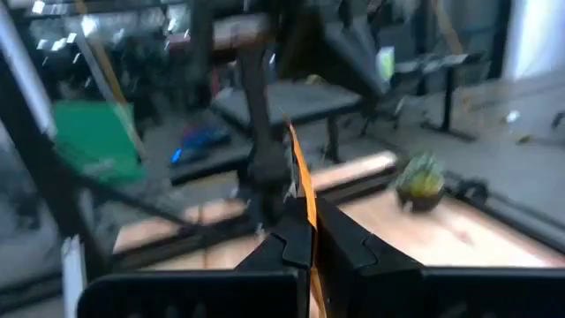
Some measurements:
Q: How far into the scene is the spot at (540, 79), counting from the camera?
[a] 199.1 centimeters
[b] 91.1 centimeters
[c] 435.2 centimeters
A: c
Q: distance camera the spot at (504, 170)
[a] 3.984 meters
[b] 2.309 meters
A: b
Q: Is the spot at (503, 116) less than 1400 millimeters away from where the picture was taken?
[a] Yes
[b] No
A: b
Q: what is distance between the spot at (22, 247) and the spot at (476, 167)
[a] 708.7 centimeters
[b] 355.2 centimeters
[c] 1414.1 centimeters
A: b
